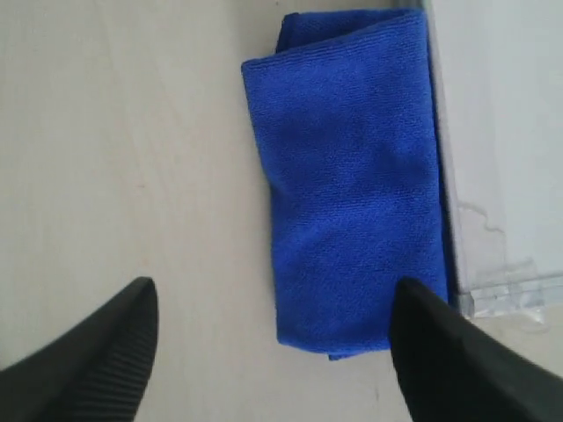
The cloth at column 353, row 176 is how far from the camera (cm)? Leave out the unit.
=> 19.9
depth of pixel column 525, row 92
Use cm. Leave out the unit.
=> 23.2
Range to pixel column 305, row 184 (cm)? Leave out the unit.
=> 20.2
Which one is closer up, pixel column 378, row 66 or pixel column 26, row 249?
=> pixel column 378, row 66
Find the depth of pixel column 501, row 336. Use cm. Leave out the unit.
=> 24.0
What's the camera's distance to pixel column 489, row 344 (cm)? Leave out the unit.
=> 8.6
